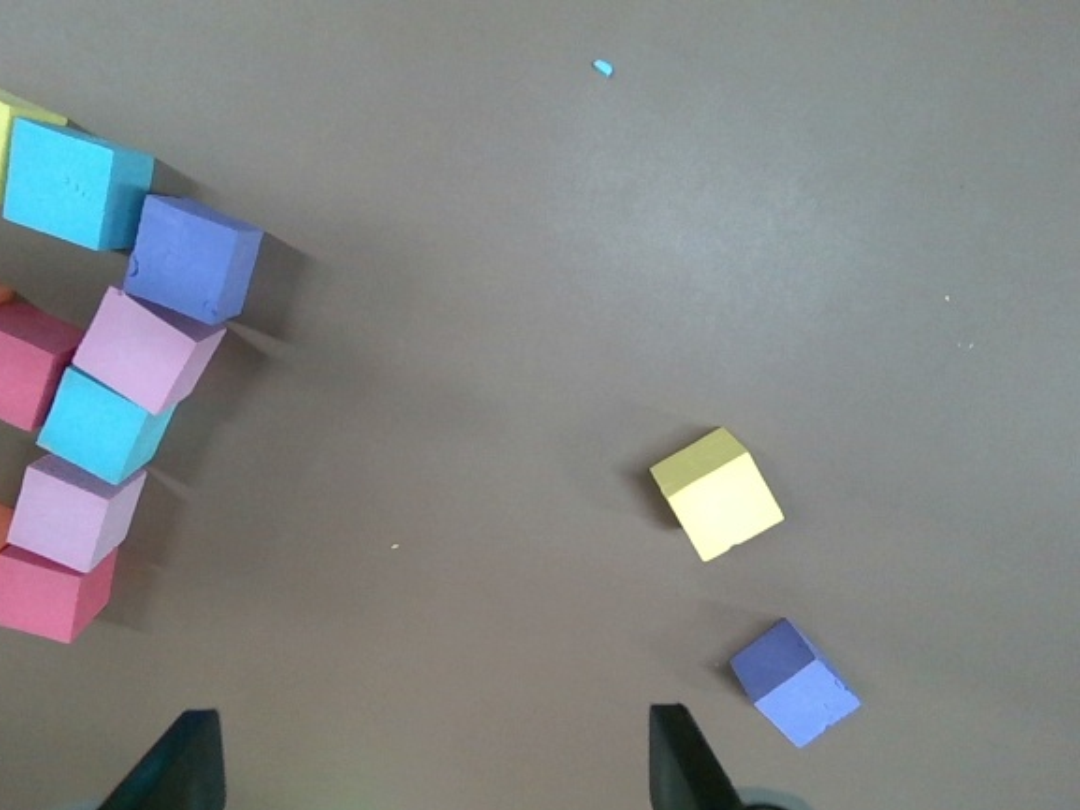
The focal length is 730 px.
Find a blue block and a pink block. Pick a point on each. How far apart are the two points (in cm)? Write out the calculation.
Blue block: pixel (191, 262), depth ~ 44.4 cm
Pink block: pixel (146, 350), depth ~ 46.0 cm
Gap across the image ~ 6.3 cm
Depth gap = 46.0 - 44.4 = 1.6 cm
Distance = sqrt(gap across the image**2 + depth gap**2) = sqrt(6.3**2 + 1.6**2) = 6.5 cm
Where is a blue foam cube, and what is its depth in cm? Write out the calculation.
Pixel: (79, 186)
Opposite edges: (56, 235), (89, 135)
Size in pixels = sqrt((89 - 56)**2 + (235 - 135)**2) = 105 px
Real size ~ 6.3 cm
Depth = focal length * real size / size in pixels = 730 * 6.3 / 105 = 43.8 cm
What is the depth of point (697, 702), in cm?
61.4
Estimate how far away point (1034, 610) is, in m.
0.583
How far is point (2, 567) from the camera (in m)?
0.509
